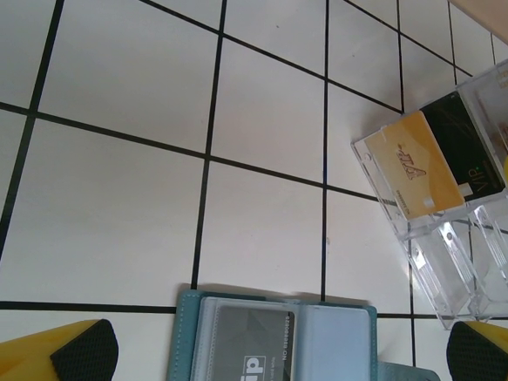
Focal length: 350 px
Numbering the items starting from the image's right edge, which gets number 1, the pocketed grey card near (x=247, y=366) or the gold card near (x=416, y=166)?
The gold card.
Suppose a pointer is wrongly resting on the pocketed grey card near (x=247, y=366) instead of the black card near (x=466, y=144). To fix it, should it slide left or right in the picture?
Right.
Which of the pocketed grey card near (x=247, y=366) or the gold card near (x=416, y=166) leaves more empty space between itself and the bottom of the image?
The gold card.
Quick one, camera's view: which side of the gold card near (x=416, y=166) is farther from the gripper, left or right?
Right.
